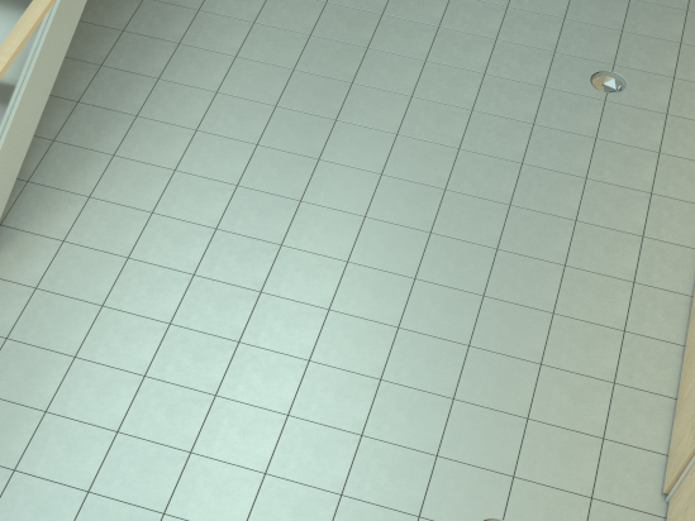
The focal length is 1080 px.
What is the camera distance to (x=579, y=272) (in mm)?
5382

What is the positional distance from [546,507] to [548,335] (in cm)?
95

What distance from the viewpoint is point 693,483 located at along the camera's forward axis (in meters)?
4.17

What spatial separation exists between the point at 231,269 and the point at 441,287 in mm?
970

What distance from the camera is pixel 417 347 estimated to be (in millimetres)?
4933

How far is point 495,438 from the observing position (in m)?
4.60

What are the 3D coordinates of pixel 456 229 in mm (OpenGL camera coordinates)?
(512, 123, -5514)

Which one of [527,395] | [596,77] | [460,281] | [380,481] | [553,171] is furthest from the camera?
[596,77]

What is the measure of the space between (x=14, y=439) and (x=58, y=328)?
64 cm

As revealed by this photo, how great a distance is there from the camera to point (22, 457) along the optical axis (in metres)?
4.26

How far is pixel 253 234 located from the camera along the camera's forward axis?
535cm

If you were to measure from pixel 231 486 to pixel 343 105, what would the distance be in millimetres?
2500

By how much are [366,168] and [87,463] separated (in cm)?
223

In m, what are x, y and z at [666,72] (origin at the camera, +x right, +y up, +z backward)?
(1.69, 0.93, -6.58)

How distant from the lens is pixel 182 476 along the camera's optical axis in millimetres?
4280

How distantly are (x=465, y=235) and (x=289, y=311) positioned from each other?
100 cm

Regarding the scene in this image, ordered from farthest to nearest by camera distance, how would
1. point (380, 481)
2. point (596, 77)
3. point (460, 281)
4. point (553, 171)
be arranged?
point (596, 77) → point (553, 171) → point (460, 281) → point (380, 481)

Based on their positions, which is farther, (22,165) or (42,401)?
(22,165)

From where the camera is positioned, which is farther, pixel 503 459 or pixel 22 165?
pixel 22 165

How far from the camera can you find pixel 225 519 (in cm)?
415

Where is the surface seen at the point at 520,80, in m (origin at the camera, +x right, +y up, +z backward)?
(0.90, 0.89, -6.41)

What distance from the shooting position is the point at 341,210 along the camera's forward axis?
18.2 ft

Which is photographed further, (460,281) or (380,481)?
(460,281)
